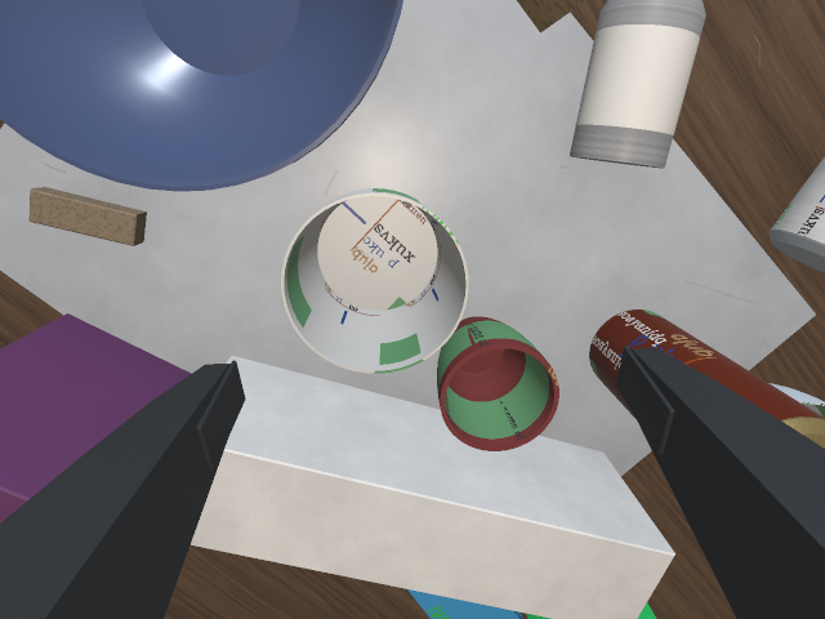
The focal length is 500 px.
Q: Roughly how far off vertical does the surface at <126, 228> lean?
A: 88 degrees
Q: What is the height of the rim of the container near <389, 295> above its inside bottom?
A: 7 centimetres
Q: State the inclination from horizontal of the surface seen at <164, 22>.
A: 0 degrees
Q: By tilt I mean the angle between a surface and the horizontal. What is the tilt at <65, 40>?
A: 51 degrees
